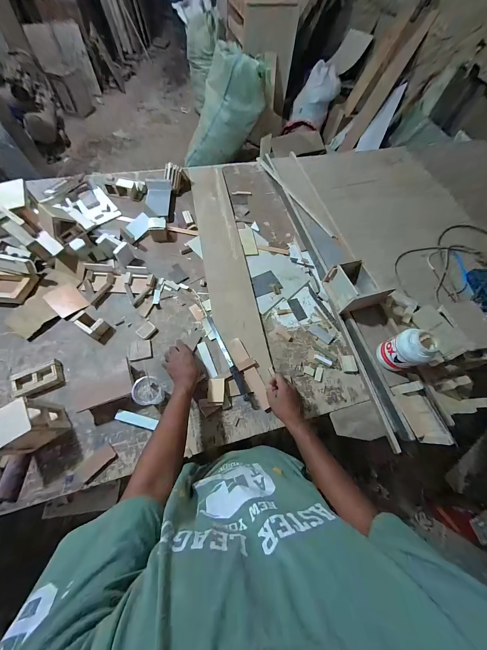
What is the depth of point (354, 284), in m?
0.71
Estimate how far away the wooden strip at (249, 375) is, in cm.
69.7
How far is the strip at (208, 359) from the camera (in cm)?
71.7
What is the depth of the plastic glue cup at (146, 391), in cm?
62.7
